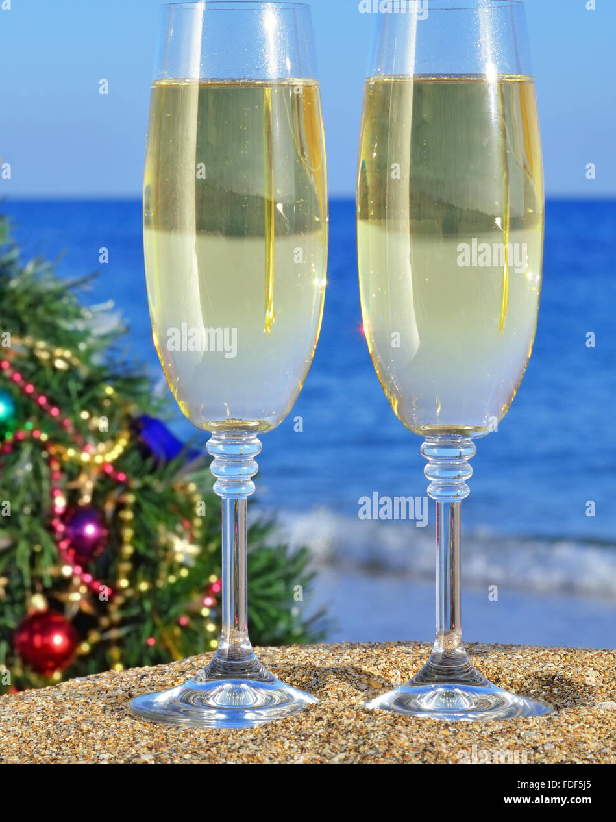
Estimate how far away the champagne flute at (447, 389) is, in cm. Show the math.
Endpoints: (447, 0), (452, 720)
Actual span ≈ 23.0 cm
Apparent span = √((452 − 447)² + (720 − 0)²) = 720 px
Focal length ≈ 2110 px
Depth = focal length × actual span / apparent span = 2110 × 23.0 / 720 = 67.4 cm
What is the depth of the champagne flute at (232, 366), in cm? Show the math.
Endpoints: (241, 1), (223, 727)
Actual span ≈ 23.3 cm
Apparent span = √((241 − 223)² + (727 − 1)²) = 726 px
Depth = focal length × actual span / apparent span = 2110 × 23.3 / 726 = 67.7 cm
